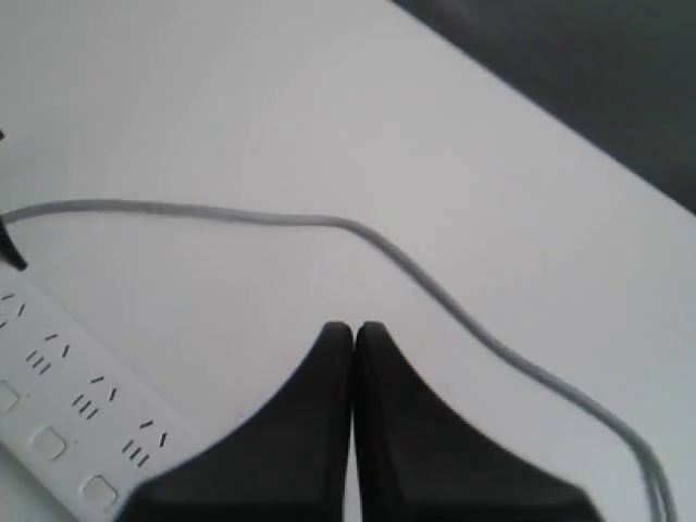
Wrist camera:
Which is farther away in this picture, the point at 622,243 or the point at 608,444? the point at 622,243
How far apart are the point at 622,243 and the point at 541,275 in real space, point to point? about 3.2 in
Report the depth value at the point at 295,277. about 16.0 in
